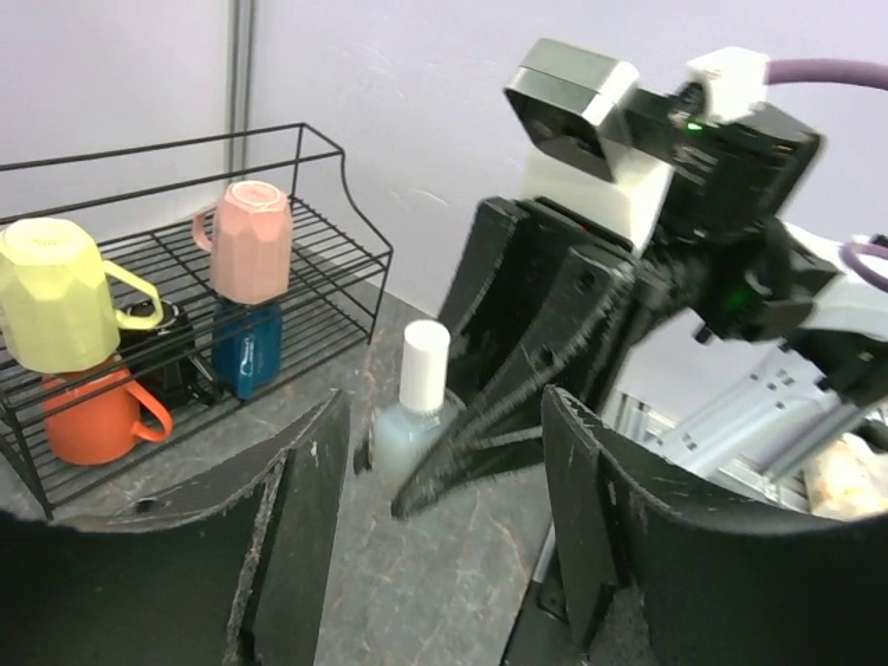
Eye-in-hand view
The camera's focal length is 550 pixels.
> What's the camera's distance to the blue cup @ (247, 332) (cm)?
About 60.2 centimetres.
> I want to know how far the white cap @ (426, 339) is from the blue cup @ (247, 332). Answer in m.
About 0.473 metres.
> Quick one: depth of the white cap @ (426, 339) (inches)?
About 7.2 inches.
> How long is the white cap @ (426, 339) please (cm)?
About 3.3 centimetres.
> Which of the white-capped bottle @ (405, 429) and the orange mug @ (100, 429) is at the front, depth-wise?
The white-capped bottle.
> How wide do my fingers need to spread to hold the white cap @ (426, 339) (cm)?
About 1.5 centimetres.
